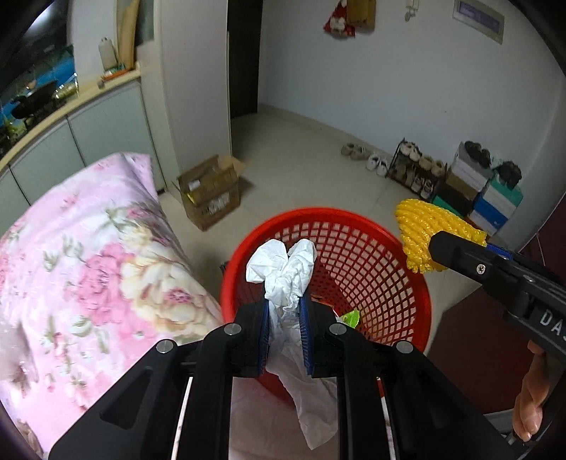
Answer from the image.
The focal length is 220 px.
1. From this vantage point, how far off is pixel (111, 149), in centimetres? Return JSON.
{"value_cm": 74.3}
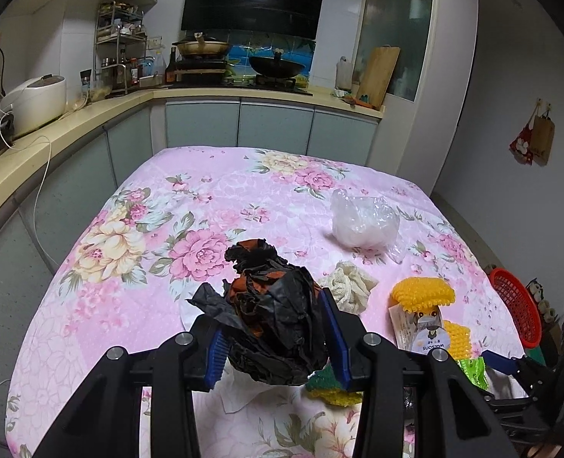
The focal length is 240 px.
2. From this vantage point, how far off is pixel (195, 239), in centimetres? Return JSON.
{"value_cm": 27.3}
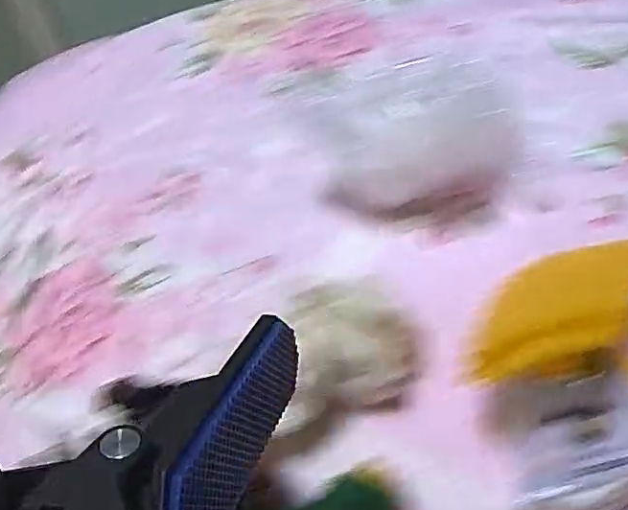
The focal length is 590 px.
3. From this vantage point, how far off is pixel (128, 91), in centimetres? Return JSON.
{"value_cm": 43.4}
